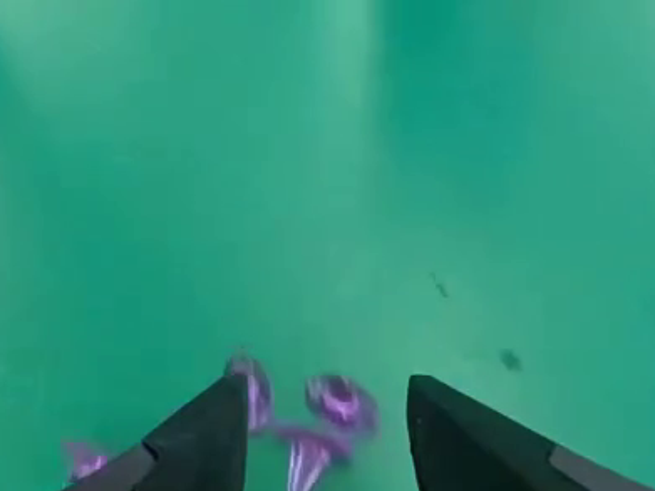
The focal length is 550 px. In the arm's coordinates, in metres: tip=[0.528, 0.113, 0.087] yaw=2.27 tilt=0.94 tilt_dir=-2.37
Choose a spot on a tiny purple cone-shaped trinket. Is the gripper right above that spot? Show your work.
Tiny purple cone-shaped trinket: at (243, 362)
Spot straight below the gripper: (334, 476)
Gap right in the picture ~ -0.026 m
Gap up in the picture ~ 0.035 m
Picture right, in the arm's axes = (cos(yaw), sin(yaw)) = (cos(2.27), sin(2.27)) = (-0.644, 0.765)
Picture up, in the arm's axes = (-sin(yaw), cos(yaw)) = (-0.765, -0.644)
Move = gap right * picture right + gap up * picture up = -0.026 * (-0.644, 0.765) + 0.035 * (-0.765, -0.644) = (-0.010, -0.042) m
Goal = tip + move = (0.528, 0.113) + (-0.010, -0.042) = (0.518, 0.071) m
Distance to move = sqrt((-0.010)**2 + (-0.042)**2) = 0.043 m
Lined up (within 0.02 m)? 0.043 >= 0.02, so no
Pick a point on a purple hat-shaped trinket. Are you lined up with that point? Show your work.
Purple hat-shaped trinket: at (339, 401)
Spot straight below the gripper: (334, 476)
Gap right in the picture ~ 0.003 m
Gap up in the picture ~ 0.022 m
Picture right, in the arm's axes = (cos(yaw), sin(yaw)) = (cos(2.27), sin(2.27)) = (-0.644, 0.765)
Picture up, in the arm's axes = (-sin(yaw), cos(yaw)) = (-0.765, -0.644)
Move = gap right * picture right + gap up * picture up = 0.003 * (-0.644, 0.765) + 0.022 * (-0.765, -0.644) = (-0.019, -0.012) m
Goal = tip + move = (0.528, 0.113) + (-0.019, -0.012) = (0.509, 0.101) m
Distance to move = sqrt((-0.019)**2 + (-0.012)**2) = 0.022 m
Lined up (within 0.02 m)? 0.022 >= 0.02, so no
